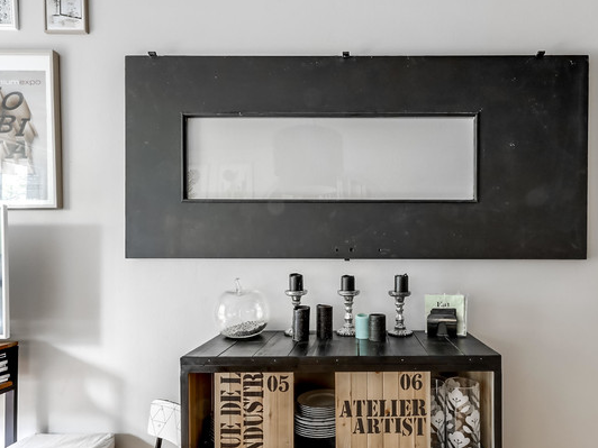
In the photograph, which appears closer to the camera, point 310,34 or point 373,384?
point 373,384

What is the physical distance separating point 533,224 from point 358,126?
93 cm

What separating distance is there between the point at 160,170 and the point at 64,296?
0.78m

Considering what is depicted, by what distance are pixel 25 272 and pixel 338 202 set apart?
5.07 feet

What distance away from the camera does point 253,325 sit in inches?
85.6

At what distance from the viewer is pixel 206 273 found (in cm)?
246

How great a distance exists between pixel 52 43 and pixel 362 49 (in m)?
1.48

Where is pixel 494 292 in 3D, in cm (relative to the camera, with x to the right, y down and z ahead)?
(93, 33, 228)

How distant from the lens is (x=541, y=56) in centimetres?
226

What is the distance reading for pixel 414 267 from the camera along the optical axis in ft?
7.62

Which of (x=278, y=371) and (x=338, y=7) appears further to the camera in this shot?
(x=338, y=7)

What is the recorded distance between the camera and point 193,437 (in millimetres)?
1854

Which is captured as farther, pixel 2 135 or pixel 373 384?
pixel 2 135

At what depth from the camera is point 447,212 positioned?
2.28 m

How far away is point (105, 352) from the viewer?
8.26ft

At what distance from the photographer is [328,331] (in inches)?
82.4

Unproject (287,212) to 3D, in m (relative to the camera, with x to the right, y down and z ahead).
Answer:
(-0.04, -0.05, 2.38)

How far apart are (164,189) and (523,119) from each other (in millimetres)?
1701

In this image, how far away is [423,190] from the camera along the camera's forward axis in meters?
2.33

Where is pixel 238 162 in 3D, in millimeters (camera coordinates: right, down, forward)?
(-268, -283, 2444)

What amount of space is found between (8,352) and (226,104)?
152cm
